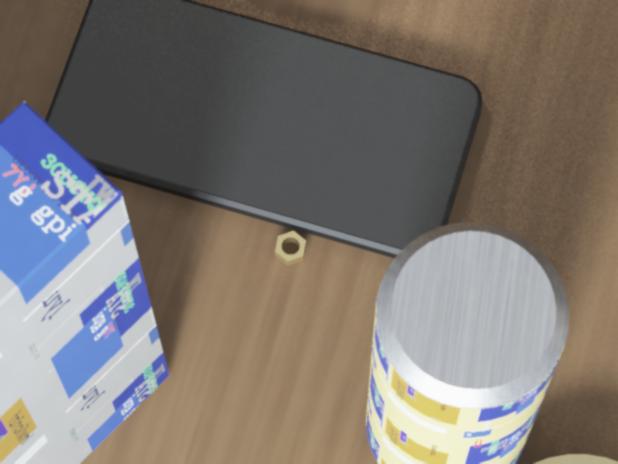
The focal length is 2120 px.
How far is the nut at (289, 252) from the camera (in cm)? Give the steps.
True size ≈ 1.2 cm
Edge pixels: (287, 265), (293, 231)
Size in the image = √((293 − 287)² + (265 − 231)²) = 35 px
Distance from the camera = focal length × true size / size in the image = 2120 × 1.2 / 35 = 72.7 cm
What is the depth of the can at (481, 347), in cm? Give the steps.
True size ≈ 5.2 cm
Edge pixels: (372, 338), (560, 354)
Size in the image = √((560 − 372)² + (354 − 338)²) = 189 px
Distance from the camera = focal length × true size / size in the image = 2120 × 5.2 / 189 = 58.3 cm
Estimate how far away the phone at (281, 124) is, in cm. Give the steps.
True size ≈ 14.3 cm
Edge pixels: (66, 62), (460, 176)
Size in the image = √((460 − 66)² + (176 − 62)²) = 410 px
Distance from the camera = focal length × true size / size in the image = 2120 × 14.3 / 410 = 73.9 cm
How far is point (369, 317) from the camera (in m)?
0.717
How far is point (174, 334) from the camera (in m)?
0.715
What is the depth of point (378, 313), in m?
0.581
